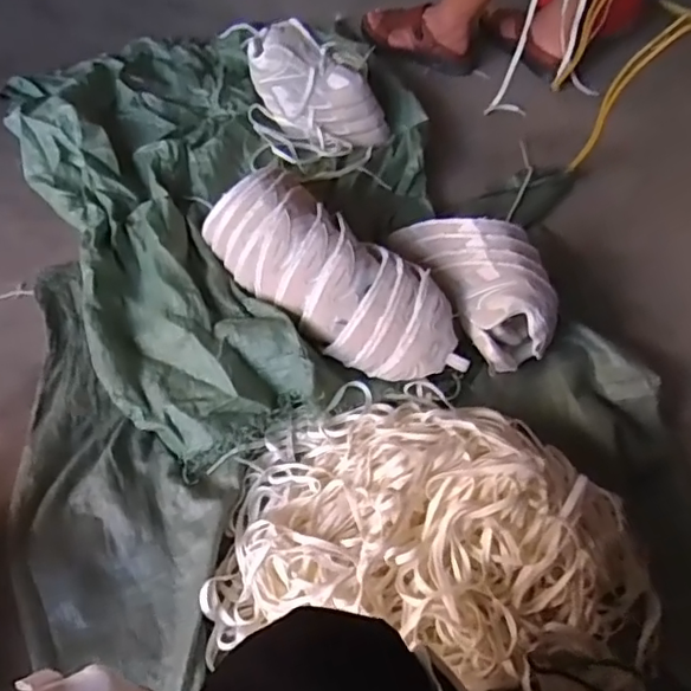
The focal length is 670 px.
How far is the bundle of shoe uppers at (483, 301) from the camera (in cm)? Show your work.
Edge pixels: (426, 220), (540, 358)
Actual size ≈ 26.1 cm
Size in pixels = √((540 − 426)² + (358 − 220)²) = 179 px
Distance = focal length × actual size ÷ size in pixels = 670 × 26.1 ÷ 179 = 97.7 cm
